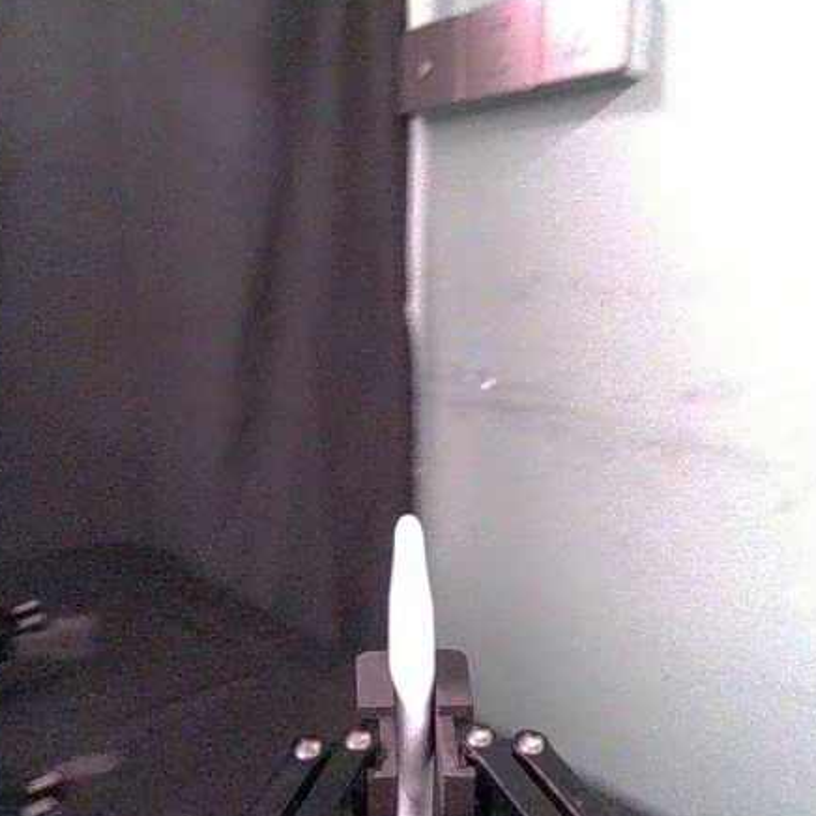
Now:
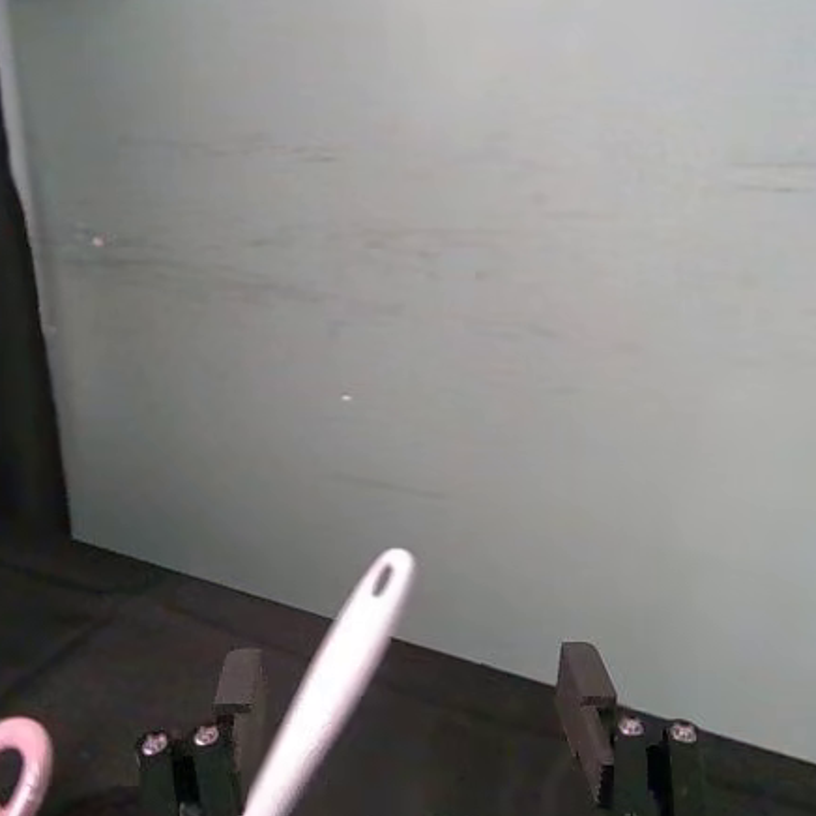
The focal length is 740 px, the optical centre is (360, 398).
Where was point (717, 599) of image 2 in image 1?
out of view
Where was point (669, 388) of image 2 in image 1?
out of view
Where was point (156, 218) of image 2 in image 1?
[559, 363]
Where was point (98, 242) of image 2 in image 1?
[488, 385]
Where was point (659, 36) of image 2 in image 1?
out of view
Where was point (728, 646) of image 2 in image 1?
out of view
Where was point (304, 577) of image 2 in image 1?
[704, 804]
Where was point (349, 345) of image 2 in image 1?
[804, 526]
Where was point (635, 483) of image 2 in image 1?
out of view
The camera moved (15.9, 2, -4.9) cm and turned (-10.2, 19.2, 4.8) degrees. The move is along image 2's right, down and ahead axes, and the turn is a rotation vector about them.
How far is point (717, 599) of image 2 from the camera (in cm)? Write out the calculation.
Match in image 1: out of view, so can't triangulate
Depth by eye ≈ 66.5 cm
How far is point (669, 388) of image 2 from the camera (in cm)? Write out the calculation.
Match in image 1: out of view, so can't triangulate
Depth by eye ≈ 62.7 cm
